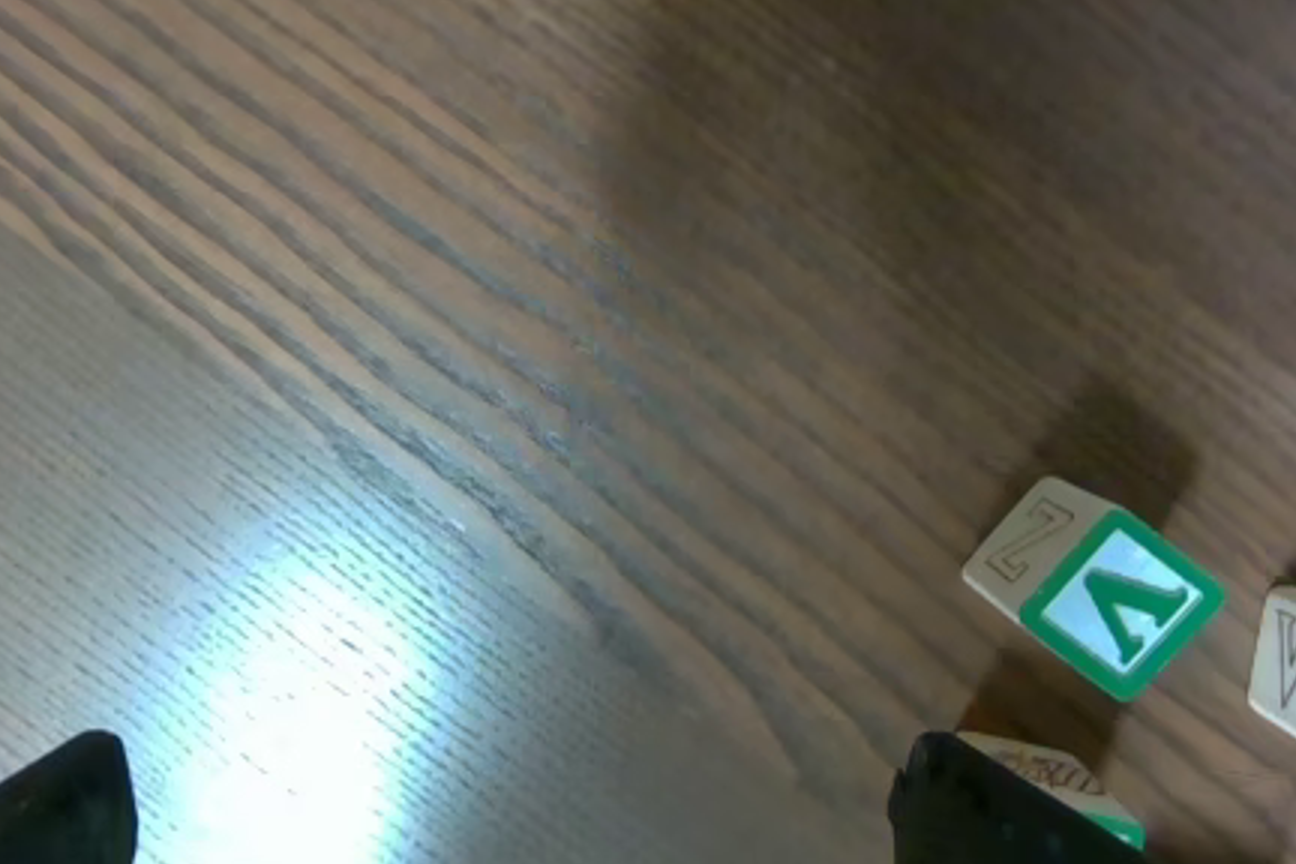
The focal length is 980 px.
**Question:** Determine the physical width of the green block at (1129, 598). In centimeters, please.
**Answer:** Close to 2.9 cm.

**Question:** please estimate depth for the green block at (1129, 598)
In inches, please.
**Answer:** I'd say 7.6 in.

